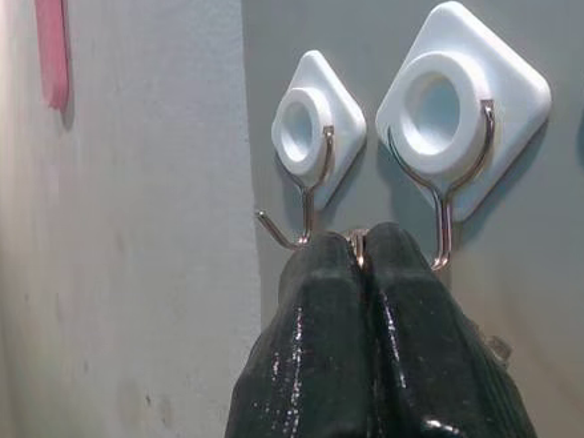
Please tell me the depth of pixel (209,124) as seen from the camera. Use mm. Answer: That's 260 millimetres.
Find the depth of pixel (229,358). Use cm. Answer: Around 27.5 centimetres.
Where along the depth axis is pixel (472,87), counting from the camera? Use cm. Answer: Estimated at 11.6 centimetres.
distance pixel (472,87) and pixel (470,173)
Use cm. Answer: About 1.9 centimetres, straight-line.
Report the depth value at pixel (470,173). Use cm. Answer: Estimated at 12.2 centimetres.
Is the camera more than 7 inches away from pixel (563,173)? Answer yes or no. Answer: No.
